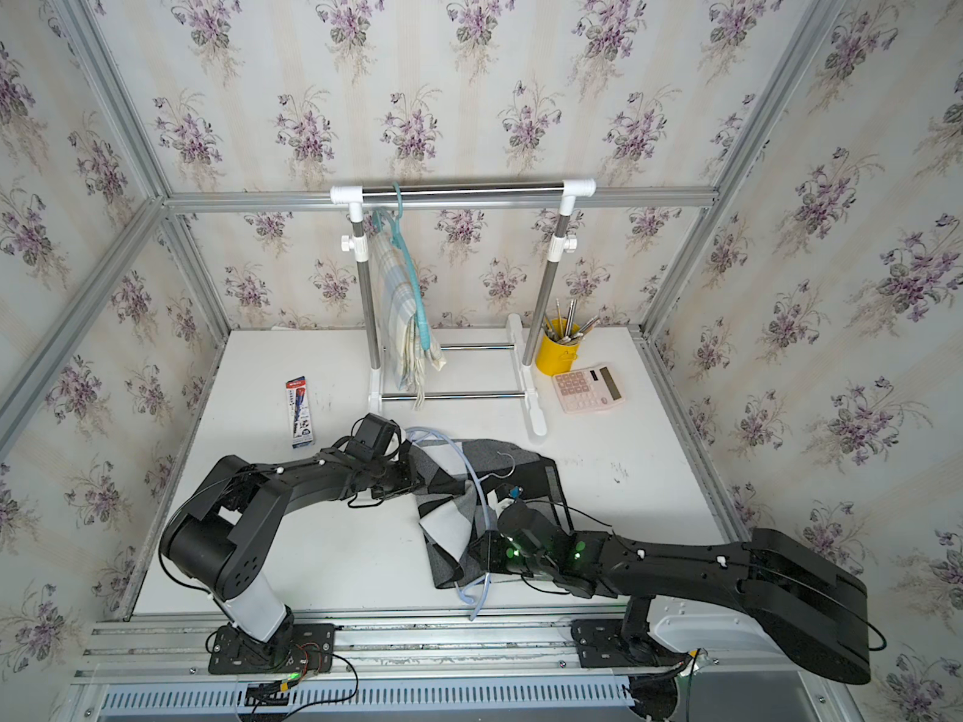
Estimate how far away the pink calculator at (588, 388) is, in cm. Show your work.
Actual span ~ 14.2 cm
Edge pixels: (559, 394), (617, 383)
Span in pixels = sqrt((617 - 559)**2 + (394 - 383)**2) = 59 px
Focal length ~ 450 px
Depth = focal length * actual span / span in pixels = 450 * 14.2 / 59 = 108.3 cm
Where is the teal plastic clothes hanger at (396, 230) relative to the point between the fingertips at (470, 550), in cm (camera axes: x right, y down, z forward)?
-13.6, -58.5, -3.8
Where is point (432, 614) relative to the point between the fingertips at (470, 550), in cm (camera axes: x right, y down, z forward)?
-7.1, 10.5, -2.5
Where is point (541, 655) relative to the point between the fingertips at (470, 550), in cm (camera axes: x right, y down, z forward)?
10.9, 13.8, -9.0
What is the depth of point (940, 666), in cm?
59.3
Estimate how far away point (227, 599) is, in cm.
45.6
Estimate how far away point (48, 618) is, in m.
0.69
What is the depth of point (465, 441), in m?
0.99
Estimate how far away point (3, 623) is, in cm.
60.9
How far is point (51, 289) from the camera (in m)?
0.70
